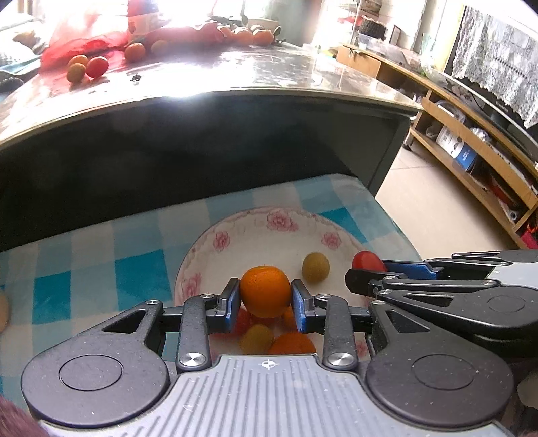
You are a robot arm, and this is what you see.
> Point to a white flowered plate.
235,235
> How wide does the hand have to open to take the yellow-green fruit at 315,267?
27 mm
